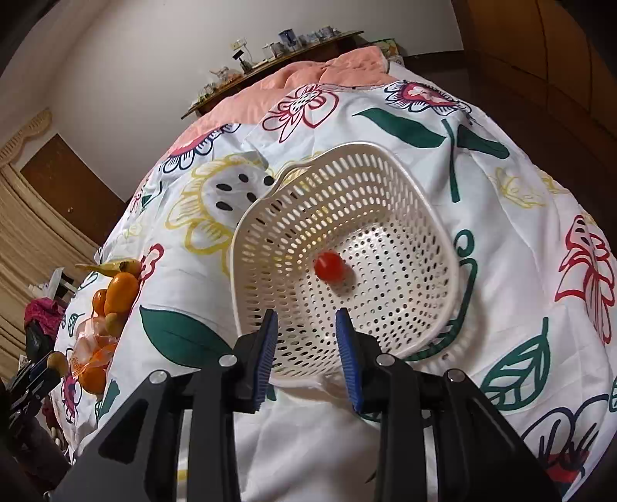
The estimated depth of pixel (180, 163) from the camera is 0.44 m.
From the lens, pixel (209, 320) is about 0.17 m away.
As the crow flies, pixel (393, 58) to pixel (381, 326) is 2.88 m.
